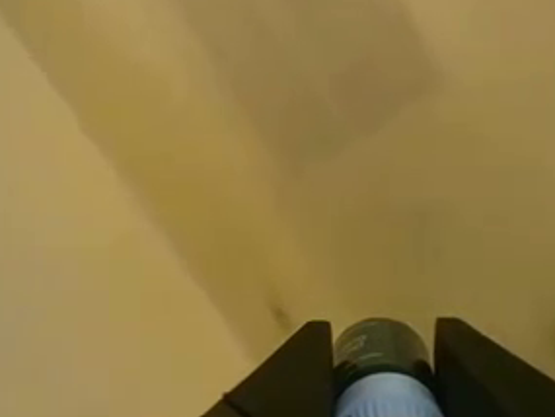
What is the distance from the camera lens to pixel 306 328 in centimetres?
10.2

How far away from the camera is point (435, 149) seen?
5.10 inches

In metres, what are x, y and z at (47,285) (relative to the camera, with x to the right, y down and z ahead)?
(-0.052, 0.018, 0.148)

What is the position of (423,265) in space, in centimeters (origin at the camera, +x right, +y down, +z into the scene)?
(3.2, 1.2, 13.4)

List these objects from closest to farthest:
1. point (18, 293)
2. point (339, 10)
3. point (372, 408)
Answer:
point (372, 408)
point (339, 10)
point (18, 293)

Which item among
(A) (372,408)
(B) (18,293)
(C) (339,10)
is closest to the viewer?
(A) (372,408)

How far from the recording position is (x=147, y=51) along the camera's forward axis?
0.136 m

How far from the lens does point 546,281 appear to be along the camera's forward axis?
5.12 inches

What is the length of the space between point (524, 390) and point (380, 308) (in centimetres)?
6.3

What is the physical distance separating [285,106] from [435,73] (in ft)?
0.103

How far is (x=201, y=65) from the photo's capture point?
13.4cm

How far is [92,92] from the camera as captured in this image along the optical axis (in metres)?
0.139

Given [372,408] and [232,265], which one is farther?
[232,265]

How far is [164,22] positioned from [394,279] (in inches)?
2.84

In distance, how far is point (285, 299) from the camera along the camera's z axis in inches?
5.49

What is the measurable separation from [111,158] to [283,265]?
0.044 m

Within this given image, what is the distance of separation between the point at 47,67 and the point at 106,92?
0.013 m

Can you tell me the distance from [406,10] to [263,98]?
3.4 cm

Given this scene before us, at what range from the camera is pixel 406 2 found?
12.6cm

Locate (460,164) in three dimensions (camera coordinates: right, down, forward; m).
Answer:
(0.038, -0.009, 0.129)

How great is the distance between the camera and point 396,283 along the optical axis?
13.5cm

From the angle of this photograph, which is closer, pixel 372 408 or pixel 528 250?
pixel 372 408
